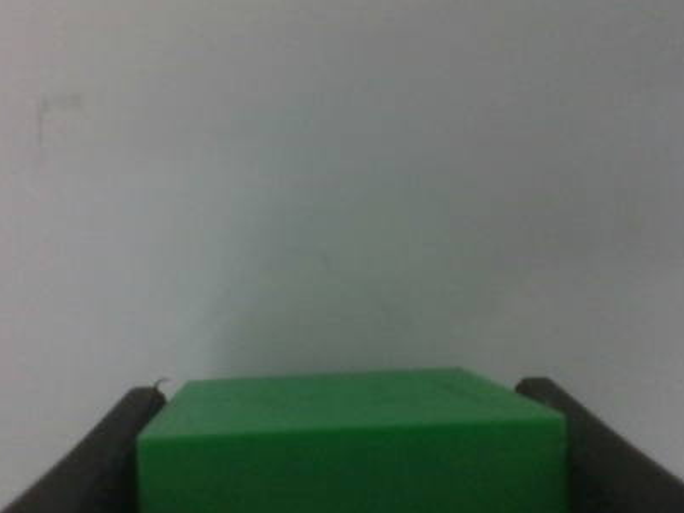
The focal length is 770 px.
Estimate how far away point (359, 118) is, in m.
0.159
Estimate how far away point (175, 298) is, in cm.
15.6
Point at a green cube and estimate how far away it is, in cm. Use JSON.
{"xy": [399, 464], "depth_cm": 9.5}
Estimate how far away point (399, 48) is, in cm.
16.0
